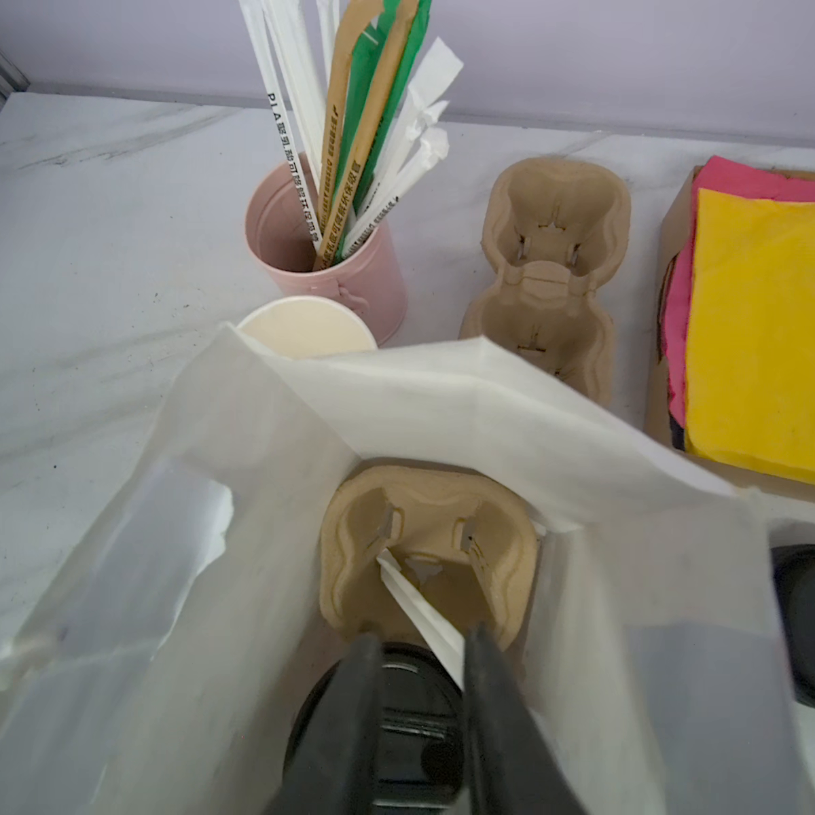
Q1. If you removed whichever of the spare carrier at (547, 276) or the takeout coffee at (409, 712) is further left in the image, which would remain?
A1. the spare carrier

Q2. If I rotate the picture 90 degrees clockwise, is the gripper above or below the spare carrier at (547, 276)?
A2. above

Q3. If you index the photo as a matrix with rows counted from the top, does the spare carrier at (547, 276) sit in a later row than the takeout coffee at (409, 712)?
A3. no

